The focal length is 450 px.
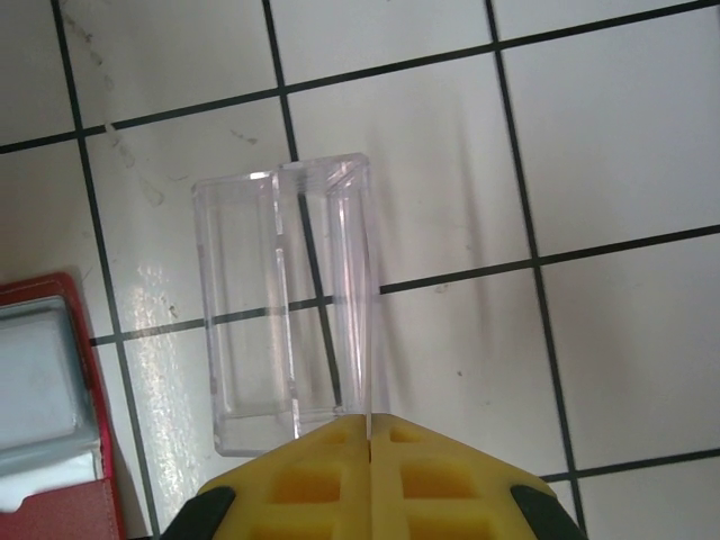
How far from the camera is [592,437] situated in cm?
20.2

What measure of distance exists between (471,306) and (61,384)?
0.636 feet

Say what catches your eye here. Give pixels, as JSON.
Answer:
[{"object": "clear plastic box", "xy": [287, 304]}]

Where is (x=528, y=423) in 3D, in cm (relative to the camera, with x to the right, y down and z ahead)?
(7.8, 6.8, 20.4)

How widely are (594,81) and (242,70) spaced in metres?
0.161

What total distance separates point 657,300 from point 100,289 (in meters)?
0.260

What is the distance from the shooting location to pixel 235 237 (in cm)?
20.8

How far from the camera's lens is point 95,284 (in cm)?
21.3

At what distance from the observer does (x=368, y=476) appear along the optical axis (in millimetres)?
65

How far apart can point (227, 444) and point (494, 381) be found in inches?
5.08

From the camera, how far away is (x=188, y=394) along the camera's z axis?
0.695ft

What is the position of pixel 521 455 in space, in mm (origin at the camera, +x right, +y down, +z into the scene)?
(75, 83, 204)

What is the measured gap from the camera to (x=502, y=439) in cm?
20.4

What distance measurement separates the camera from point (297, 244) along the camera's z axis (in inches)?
8.11

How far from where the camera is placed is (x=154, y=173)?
0.210 m
